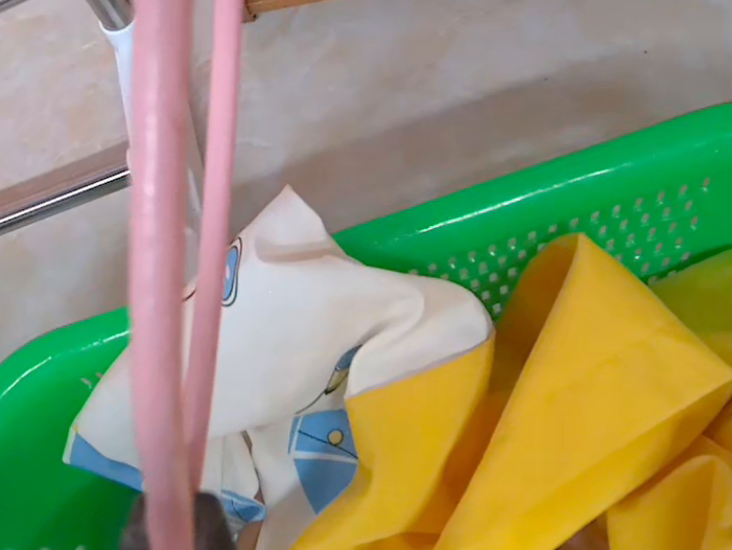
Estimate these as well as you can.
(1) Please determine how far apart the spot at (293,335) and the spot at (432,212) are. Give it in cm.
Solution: 6.9 centimetres.
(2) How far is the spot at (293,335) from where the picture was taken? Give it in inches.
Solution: 9.2 inches.
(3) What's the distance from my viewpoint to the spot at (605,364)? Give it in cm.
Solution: 24.7 centimetres.
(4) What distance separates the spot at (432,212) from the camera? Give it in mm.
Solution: 267 millimetres.
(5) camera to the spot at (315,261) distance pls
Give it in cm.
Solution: 22.5 centimetres.
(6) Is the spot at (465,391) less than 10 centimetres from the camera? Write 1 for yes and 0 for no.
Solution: 0
